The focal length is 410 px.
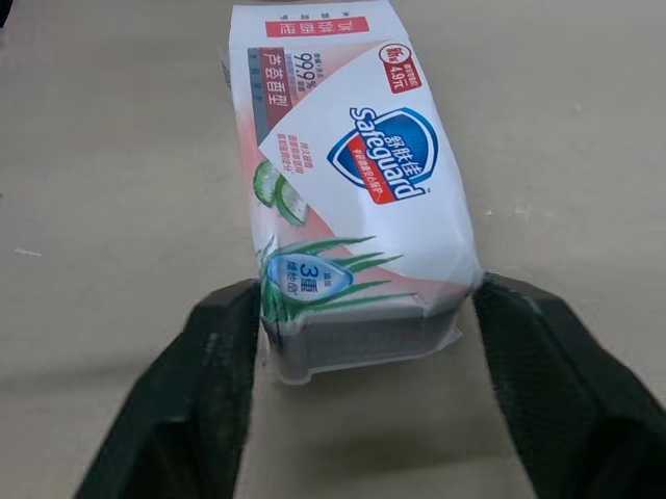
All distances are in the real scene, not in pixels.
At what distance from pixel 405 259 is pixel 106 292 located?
0.344 ft

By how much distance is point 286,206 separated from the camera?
99mm

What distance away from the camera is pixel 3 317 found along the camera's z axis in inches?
5.23

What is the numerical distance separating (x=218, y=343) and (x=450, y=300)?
0.050m

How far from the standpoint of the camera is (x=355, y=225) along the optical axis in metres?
0.096

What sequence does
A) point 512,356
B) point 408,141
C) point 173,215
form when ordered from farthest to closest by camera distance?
point 173,215
point 408,141
point 512,356

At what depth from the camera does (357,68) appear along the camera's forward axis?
128 millimetres

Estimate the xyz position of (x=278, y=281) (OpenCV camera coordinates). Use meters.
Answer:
(-0.013, 0.006, 0.089)

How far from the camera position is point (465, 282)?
9.2 centimetres

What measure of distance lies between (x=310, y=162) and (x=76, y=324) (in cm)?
9.5

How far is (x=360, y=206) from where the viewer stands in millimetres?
99

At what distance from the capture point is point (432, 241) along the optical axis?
94 mm

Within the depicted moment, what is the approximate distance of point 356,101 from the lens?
0.394 ft

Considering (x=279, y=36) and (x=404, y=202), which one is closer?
(x=404, y=202)

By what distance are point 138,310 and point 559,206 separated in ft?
0.514

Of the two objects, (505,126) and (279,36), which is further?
(505,126)

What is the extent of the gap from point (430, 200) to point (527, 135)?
0.334 ft

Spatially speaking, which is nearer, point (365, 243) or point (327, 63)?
point (365, 243)

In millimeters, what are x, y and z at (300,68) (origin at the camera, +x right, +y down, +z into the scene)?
(-12, -57, 127)

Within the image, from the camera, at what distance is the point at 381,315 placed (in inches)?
3.51

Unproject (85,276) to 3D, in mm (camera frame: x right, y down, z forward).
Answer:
(-87, 8, 141)

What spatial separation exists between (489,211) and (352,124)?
0.070 metres

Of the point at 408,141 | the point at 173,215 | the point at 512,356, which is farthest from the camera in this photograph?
the point at 173,215
